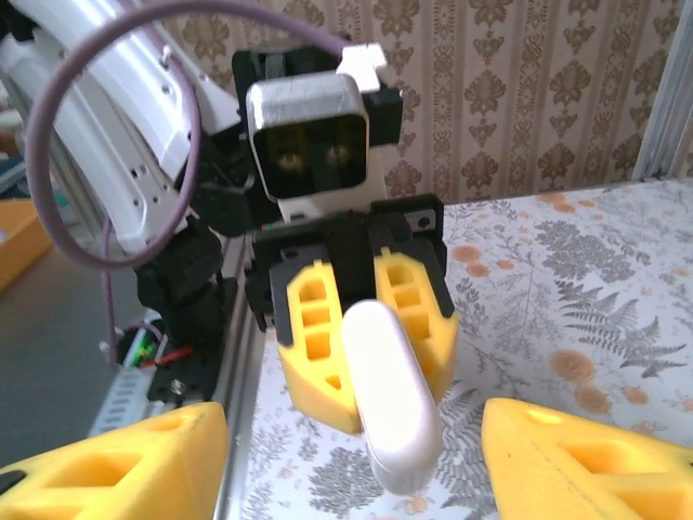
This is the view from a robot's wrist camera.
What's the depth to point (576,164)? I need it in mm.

779mm

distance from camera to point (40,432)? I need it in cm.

42.3cm

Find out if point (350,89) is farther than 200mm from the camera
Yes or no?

no

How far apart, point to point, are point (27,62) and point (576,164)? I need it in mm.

811mm

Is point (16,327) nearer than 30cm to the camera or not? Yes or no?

no

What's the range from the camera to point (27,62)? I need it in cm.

33.2cm

